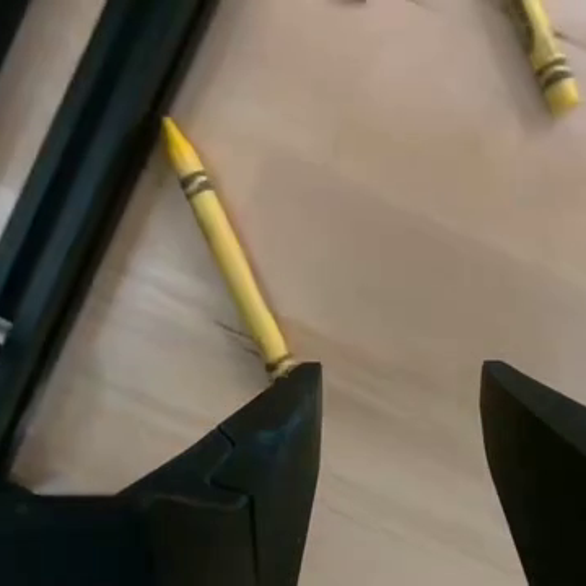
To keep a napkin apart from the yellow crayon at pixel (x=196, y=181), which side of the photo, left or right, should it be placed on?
right
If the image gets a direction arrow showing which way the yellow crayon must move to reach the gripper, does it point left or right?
right
